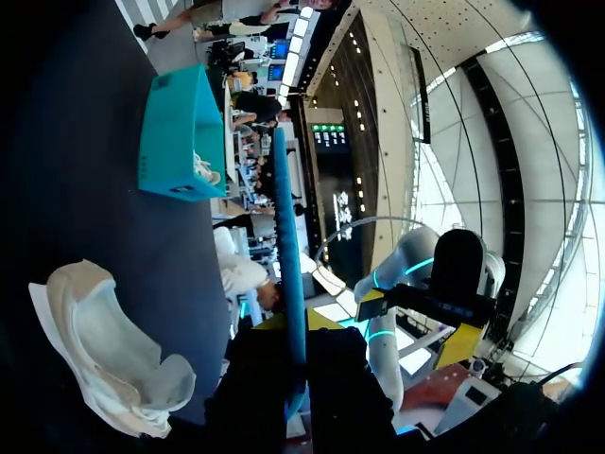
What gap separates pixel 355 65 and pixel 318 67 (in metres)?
1.885

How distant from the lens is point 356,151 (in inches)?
258.26

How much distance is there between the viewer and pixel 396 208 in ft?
18.075

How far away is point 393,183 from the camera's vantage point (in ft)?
17.499

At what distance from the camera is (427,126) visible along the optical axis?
402.5 cm

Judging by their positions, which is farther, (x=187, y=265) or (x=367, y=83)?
(x=367, y=83)

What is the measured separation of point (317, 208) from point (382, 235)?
2429 millimetres

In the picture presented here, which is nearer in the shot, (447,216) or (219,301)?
(219,301)

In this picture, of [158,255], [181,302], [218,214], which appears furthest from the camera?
[218,214]

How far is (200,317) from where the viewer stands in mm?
574

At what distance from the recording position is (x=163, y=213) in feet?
1.406

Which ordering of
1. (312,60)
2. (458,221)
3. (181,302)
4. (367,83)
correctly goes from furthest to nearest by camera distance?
(312,60)
(367,83)
(458,221)
(181,302)

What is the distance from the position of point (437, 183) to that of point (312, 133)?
470.7 cm

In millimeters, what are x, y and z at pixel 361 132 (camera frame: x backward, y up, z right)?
(-6056, 3401, 2102)

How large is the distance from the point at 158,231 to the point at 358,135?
7161mm

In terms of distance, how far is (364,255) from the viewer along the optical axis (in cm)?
668.6

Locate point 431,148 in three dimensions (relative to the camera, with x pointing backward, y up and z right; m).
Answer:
(-4.297, 2.312, 3.616)

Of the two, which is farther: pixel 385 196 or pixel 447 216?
pixel 385 196

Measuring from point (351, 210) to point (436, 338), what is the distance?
5568 mm

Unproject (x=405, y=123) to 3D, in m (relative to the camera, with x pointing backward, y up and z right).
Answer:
(-4.767, 3.255, 3.142)

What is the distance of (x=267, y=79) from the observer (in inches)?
224.07

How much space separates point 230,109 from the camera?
6.881 ft

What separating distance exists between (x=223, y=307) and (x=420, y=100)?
6.309 metres
